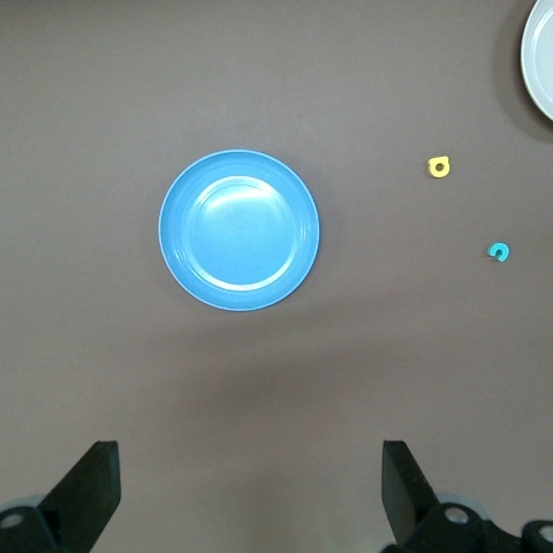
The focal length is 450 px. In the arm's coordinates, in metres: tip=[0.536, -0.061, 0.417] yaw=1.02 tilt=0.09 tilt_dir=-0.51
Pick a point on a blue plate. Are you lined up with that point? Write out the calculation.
Blue plate: at (239, 225)
Where the gripper would land: (270, 272)
Offset right in the picture ~ -0.038 m
Offset up in the picture ~ 0.062 m
Picture right, in the arm's axes = (cos(yaw), sin(yaw)) = (cos(1.02), sin(1.02)) = (0.523, 0.852)
Picture up, in the arm's axes = (-sin(yaw), cos(yaw)) = (-0.852, 0.523)
Move = offset right * picture right + offset up * picture up = -0.038 * (0.523, 0.852) + 0.062 * (-0.852, 0.523) = (-0.073, 0.000) m
Target = tip + move = (0.536, -0.061) + (-0.073, 0.000) = (0.463, -0.061) m
Length of the move = sqrt((-0.073)**2 + 0.000**2) = 0.073 m
Lined up (within 0.02 m)? 0.073 >= 0.02, so no
